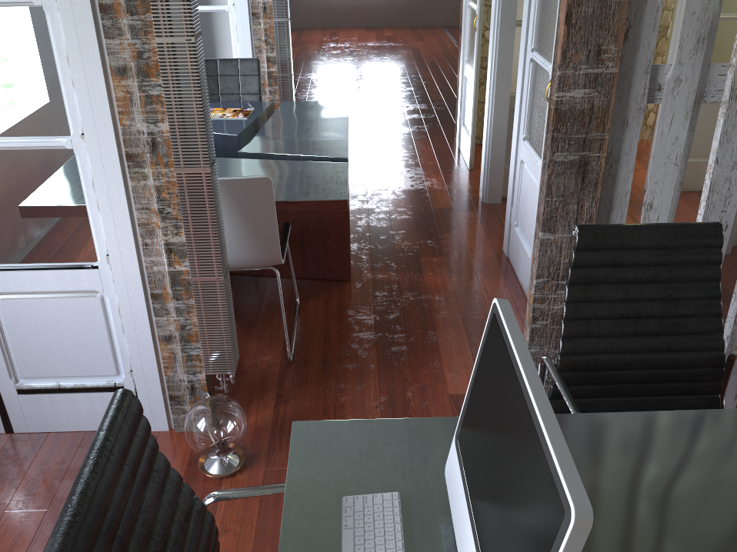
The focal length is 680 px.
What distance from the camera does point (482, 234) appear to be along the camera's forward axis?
4.19 meters

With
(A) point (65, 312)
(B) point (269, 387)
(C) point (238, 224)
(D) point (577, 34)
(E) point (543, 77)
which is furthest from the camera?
(E) point (543, 77)

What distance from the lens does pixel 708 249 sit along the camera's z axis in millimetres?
1911

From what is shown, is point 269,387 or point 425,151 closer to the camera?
point 269,387

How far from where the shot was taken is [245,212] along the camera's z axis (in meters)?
2.65

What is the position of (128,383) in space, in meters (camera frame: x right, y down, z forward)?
(-0.90, 0.40, 2.59)

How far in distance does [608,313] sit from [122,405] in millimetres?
1340

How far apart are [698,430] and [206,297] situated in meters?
1.56

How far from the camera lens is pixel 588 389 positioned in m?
2.02

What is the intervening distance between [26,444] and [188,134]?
1.42m

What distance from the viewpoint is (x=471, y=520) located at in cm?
117

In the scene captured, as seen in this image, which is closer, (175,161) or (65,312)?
(175,161)

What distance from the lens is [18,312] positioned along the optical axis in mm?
2441

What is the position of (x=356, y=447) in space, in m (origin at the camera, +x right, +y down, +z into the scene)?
(-0.03, 0.39, 1.56)

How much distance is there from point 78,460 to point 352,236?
6.92 ft

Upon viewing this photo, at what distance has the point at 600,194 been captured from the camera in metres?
2.18

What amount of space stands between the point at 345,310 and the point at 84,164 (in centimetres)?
159

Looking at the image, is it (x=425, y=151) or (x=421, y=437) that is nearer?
(x=421, y=437)

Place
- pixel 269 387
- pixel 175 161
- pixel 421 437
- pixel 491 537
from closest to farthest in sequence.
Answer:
1. pixel 491 537
2. pixel 421 437
3. pixel 175 161
4. pixel 269 387

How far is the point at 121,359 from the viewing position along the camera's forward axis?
2544mm

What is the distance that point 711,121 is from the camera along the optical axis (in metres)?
4.52

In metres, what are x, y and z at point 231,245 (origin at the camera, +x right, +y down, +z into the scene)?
(-0.55, -0.12, 2.76)

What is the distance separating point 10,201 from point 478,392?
1766 millimetres
